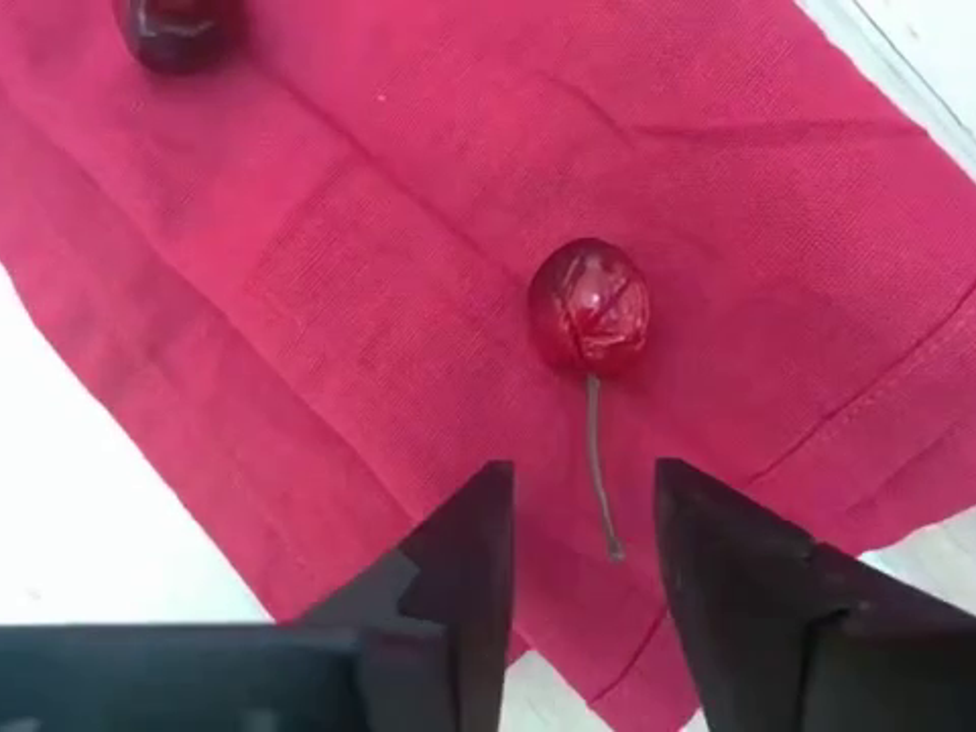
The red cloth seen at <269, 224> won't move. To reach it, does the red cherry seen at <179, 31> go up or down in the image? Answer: down
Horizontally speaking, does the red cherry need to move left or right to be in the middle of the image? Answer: right
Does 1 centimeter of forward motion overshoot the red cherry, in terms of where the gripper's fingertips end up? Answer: Nope.
